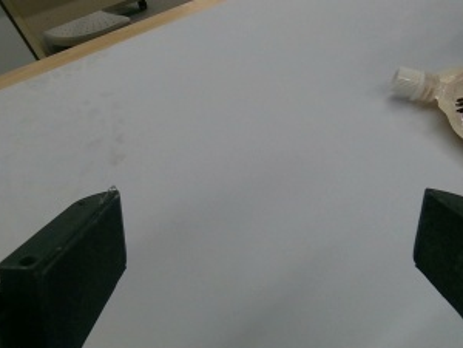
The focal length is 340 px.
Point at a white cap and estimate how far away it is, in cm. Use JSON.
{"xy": [411, 84], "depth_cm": 22.4}
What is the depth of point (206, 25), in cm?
36.3
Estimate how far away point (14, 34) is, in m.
1.137
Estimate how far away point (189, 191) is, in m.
0.214
